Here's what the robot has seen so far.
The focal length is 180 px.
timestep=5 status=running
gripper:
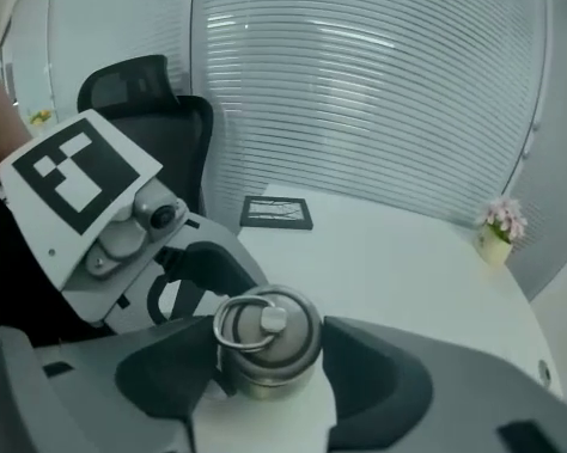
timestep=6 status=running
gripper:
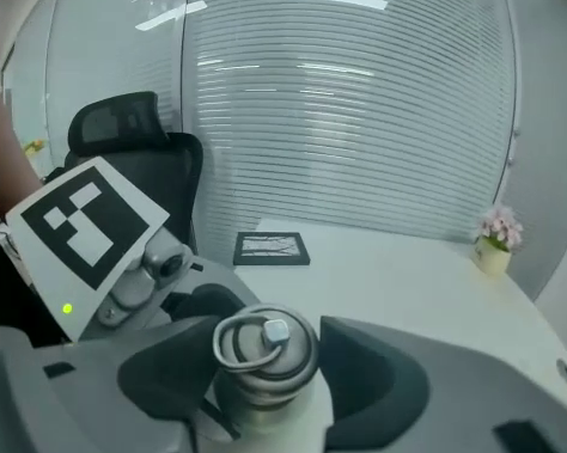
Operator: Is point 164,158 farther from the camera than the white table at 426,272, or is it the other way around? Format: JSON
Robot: {"result": "point 164,158"}
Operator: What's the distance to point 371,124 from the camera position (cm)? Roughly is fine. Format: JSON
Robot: {"result_cm": 42}
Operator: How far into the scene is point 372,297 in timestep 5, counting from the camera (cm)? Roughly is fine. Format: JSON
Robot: {"result_cm": 27}
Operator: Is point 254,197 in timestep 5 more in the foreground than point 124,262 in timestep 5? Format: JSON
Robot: {"result": false}
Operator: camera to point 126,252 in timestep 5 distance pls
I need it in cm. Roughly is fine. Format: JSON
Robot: {"result_cm": 8}
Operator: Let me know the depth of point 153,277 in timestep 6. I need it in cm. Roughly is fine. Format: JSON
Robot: {"result_cm": 10}
